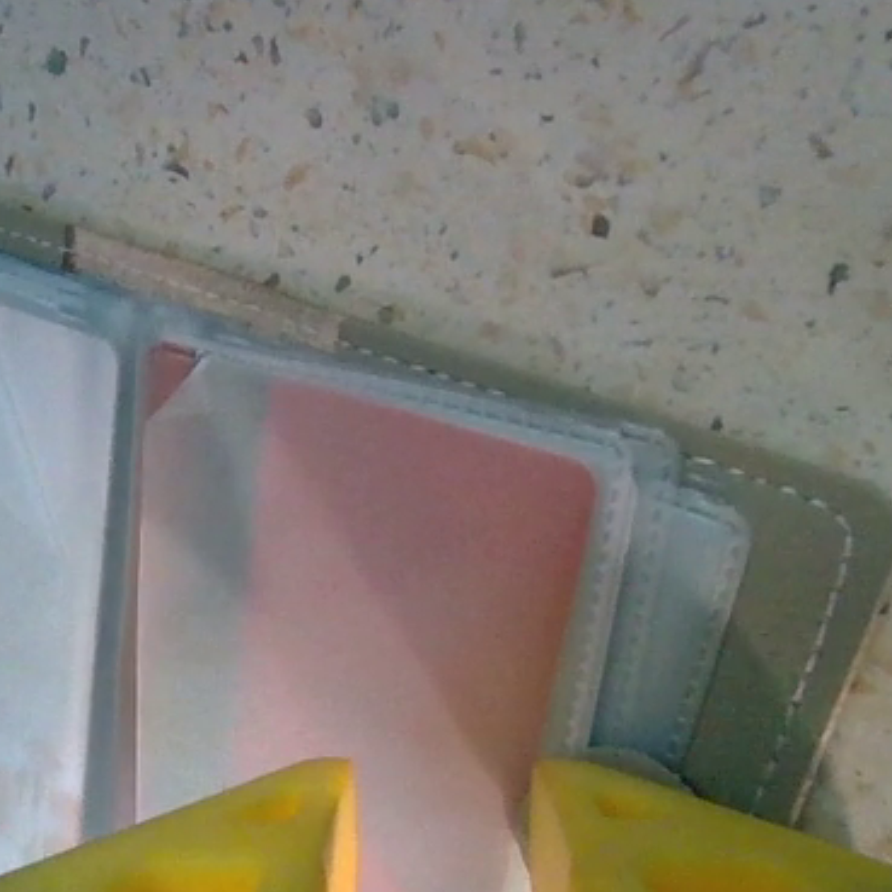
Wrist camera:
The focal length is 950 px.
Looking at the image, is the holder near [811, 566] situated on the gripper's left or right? It's right for the holder near [811, 566].
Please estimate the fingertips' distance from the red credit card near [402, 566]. Looks like 24 mm.
